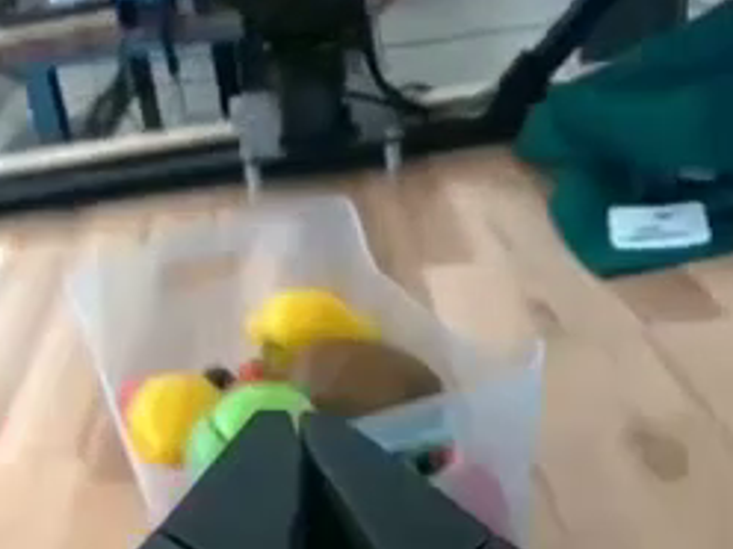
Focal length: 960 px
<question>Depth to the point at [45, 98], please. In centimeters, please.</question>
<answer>around 174.1 centimeters</answer>
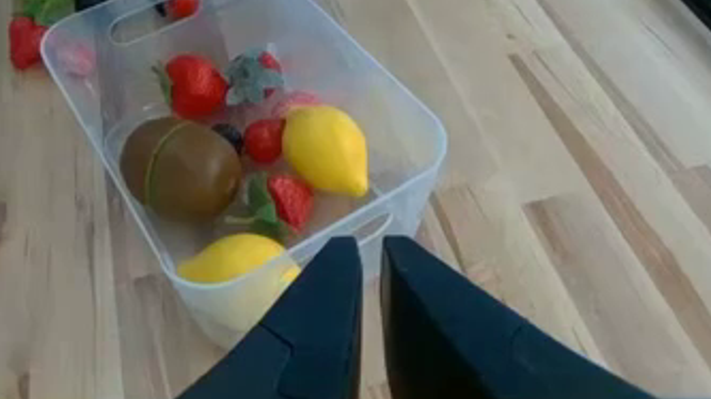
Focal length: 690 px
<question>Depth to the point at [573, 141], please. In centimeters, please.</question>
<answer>around 42.1 centimeters</answer>
